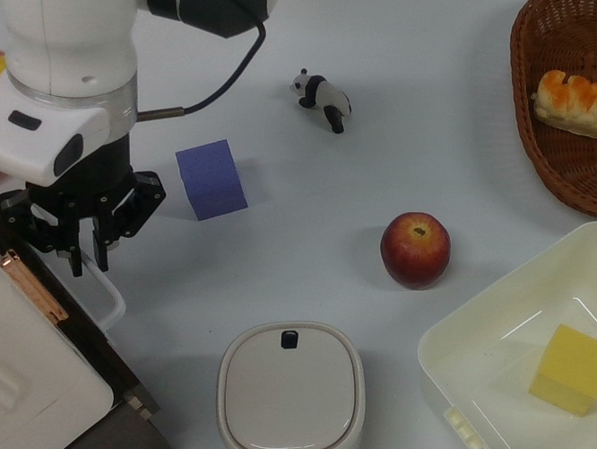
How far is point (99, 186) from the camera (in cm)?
62.1
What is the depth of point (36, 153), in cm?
53.1
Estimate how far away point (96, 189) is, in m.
0.62
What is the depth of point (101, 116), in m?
0.56
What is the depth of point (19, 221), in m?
0.65
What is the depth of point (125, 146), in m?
0.62
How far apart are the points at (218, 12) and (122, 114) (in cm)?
10.1
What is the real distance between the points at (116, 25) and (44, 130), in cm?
8.8
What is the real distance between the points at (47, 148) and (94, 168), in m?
0.07
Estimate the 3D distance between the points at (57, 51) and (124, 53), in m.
0.05
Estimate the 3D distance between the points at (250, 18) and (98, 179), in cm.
16.9
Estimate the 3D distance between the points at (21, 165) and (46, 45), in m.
0.08
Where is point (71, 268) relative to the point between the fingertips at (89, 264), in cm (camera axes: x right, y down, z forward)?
-1.0, 0.4, -1.6
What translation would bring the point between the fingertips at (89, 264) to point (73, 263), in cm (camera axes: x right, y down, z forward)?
-0.7, -0.1, -2.0
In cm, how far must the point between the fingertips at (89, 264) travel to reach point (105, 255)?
2.7
